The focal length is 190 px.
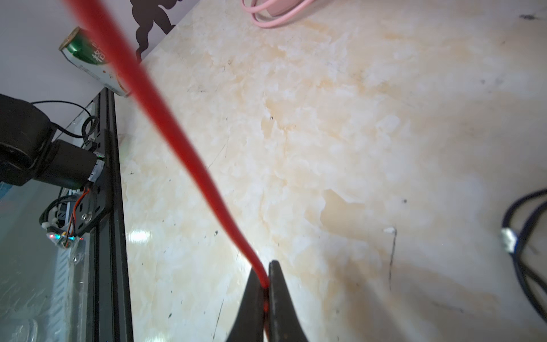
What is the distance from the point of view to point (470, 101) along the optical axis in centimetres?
13.6

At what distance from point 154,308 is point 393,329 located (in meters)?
0.199

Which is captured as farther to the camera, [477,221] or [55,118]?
[55,118]

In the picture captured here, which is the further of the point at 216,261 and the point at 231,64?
the point at 231,64

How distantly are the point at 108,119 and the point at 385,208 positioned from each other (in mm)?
527

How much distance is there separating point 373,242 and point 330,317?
0.053m

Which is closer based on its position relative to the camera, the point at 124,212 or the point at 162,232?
the point at 162,232

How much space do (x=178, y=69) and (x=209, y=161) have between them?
23.3 centimetres

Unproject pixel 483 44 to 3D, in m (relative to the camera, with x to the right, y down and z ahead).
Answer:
(0.167, -0.084, 0.146)

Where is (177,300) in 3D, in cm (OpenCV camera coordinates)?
(-8.1, 12.0, 17.6)

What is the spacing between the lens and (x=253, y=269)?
8.5 cm

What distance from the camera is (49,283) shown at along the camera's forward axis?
0.269 metres

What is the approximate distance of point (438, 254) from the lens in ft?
0.370

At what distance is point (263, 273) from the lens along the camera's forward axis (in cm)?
8.2

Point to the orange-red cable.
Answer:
(183,154)

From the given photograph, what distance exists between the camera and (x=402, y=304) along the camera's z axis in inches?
4.39

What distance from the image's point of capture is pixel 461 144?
0.421ft

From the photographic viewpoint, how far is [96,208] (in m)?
0.278
